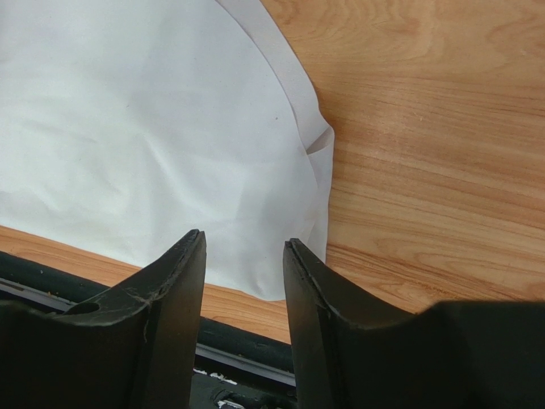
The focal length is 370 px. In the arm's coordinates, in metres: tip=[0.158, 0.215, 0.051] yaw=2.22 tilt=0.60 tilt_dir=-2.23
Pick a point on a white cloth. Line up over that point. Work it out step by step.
White cloth: pixel (132, 129)
Spot straight below the gripper: (258, 213)
Gap right in the image ≈ -0.064 m
Gap up in the image ≈ 0.042 m
Image right, in the arm's axes = (cos(yaw), sin(yaw)) = (cos(2.22), sin(2.22)) = (-0.605, 0.797)
Image up, in the arm's axes = (-sin(yaw), cos(yaw)) = (-0.797, -0.605)
Move = gap right × image right + gap up × image up = -0.064 × (-0.605, 0.797) + 0.042 × (-0.797, -0.605) = (0.005, -0.076) m
New position = tip + move = (0.158, 0.215) + (0.005, -0.076) = (0.163, 0.139) m
Length of the move = √(0.005² + (-0.076)²) = 0.076 m
Lined up before the move (within 0.02 m)? 0.076 ≥ 0.02, so no
